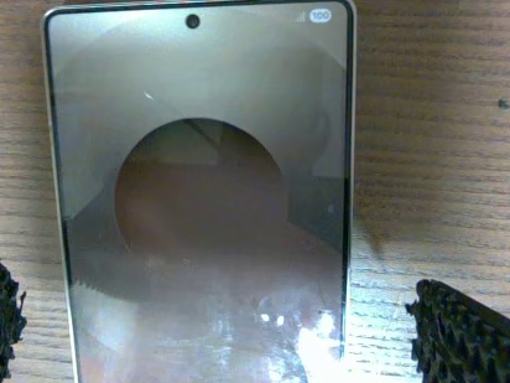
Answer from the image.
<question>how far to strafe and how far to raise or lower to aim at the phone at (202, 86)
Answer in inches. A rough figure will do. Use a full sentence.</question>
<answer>In the wrist camera view, aligning the jaws with the phone takes a move of 0 inches to the left and 2 inches up.</answer>
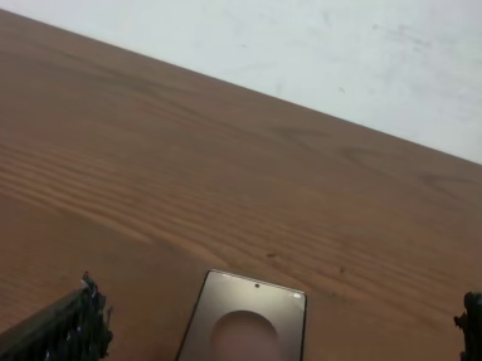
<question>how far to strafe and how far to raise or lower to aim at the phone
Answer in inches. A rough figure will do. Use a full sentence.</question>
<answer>In the wrist camera view, aligning the jaws with the phone takes a move of 1 inch to the left and 6 inches down.</answer>
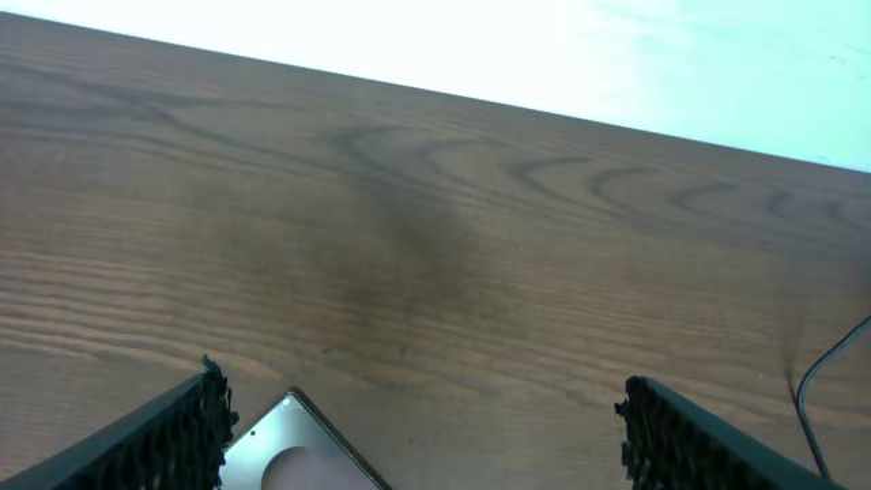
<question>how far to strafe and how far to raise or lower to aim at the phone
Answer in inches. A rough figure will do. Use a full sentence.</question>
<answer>In the wrist camera view, aligning the jaws with the phone takes a move of 4 inches to the left and 8 inches down.</answer>
